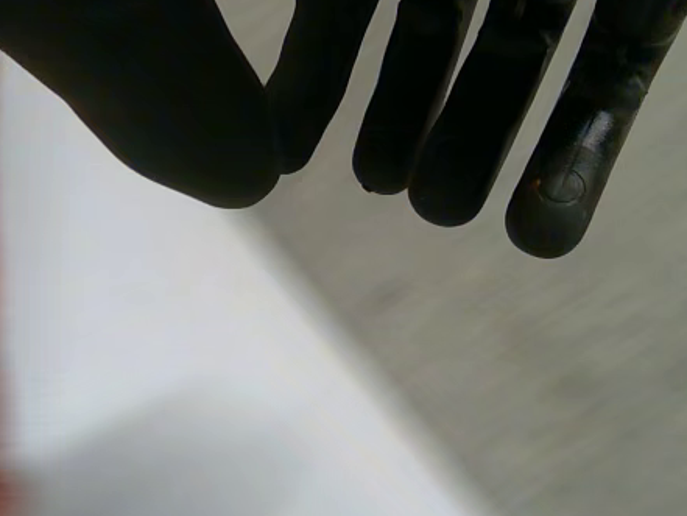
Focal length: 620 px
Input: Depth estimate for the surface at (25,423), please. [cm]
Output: About 31.4 centimetres from the camera.
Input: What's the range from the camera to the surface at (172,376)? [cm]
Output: Estimated at 42.1 centimetres.
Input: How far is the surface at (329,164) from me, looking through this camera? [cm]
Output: Close to 65.9 centimetres.
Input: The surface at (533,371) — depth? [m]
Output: The camera is 0.597 metres from the surface at (533,371).
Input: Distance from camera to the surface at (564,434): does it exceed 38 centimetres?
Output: yes
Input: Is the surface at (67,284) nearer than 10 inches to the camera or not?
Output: no
